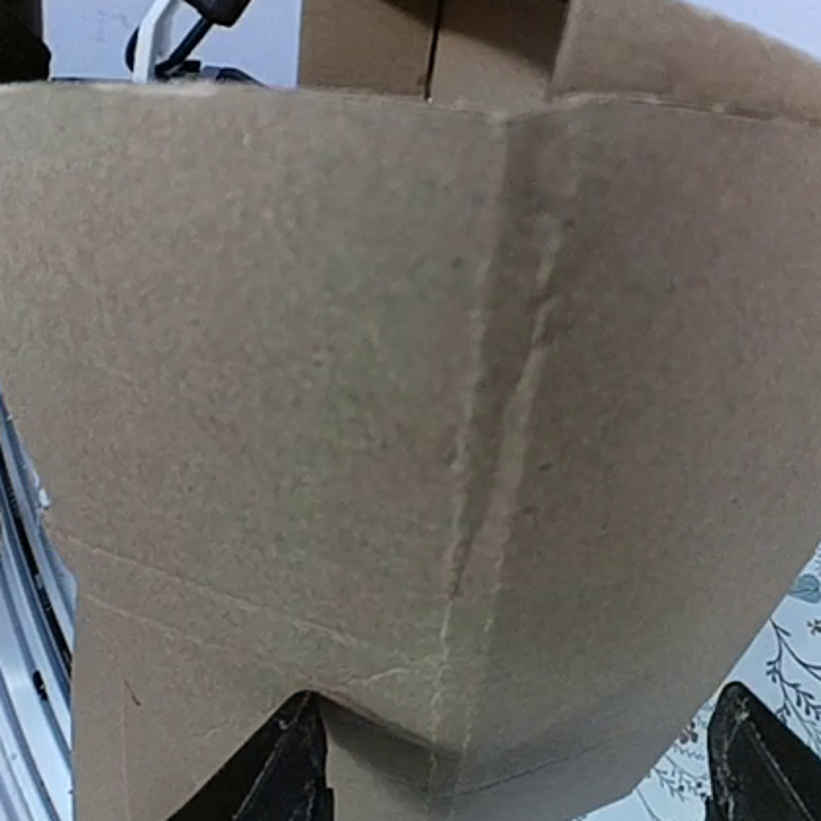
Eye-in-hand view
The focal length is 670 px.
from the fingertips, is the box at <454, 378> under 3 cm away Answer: no
